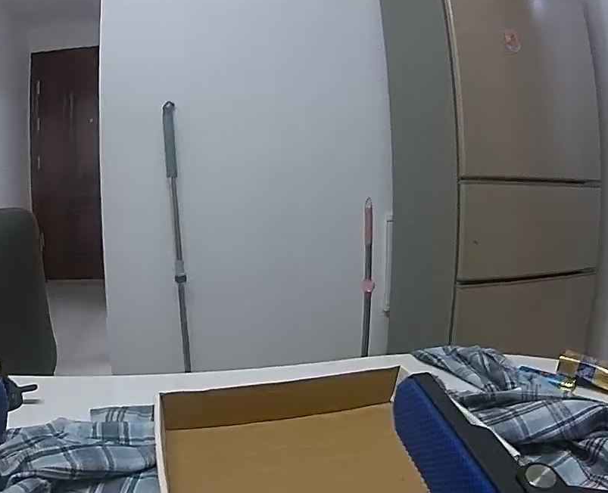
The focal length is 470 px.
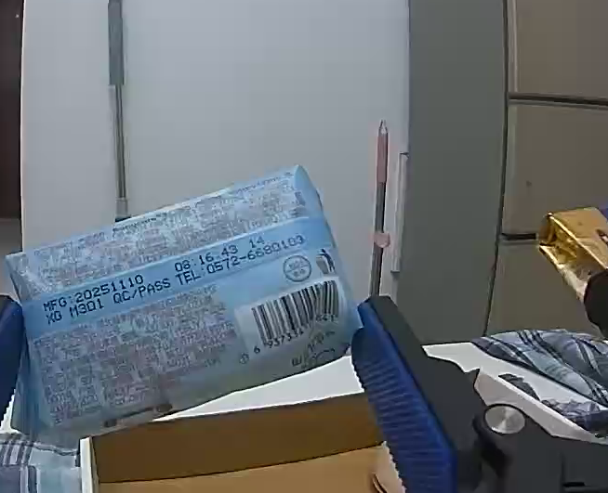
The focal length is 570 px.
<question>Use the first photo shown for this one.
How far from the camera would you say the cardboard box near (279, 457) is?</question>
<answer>35 centimetres</answer>
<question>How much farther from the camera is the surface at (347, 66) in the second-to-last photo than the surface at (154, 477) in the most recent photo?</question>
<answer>119 centimetres</answer>
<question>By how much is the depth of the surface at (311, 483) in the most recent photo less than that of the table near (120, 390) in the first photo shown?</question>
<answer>17 centimetres</answer>
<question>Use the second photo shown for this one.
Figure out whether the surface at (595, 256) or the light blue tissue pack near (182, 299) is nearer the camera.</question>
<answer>the light blue tissue pack near (182, 299)</answer>
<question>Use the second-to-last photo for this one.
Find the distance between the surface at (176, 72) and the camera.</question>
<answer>136 centimetres</answer>
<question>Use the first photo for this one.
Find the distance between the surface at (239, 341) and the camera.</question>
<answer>151 centimetres</answer>
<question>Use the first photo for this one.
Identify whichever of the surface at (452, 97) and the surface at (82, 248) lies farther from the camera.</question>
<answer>the surface at (82, 248)</answer>
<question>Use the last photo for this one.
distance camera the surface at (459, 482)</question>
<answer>8 centimetres</answer>
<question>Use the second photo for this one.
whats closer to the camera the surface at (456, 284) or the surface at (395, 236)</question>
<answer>the surface at (456, 284)</answer>
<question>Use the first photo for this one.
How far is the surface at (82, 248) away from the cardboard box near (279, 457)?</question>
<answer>389 centimetres</answer>
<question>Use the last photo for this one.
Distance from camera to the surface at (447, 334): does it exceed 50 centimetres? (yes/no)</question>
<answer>yes</answer>
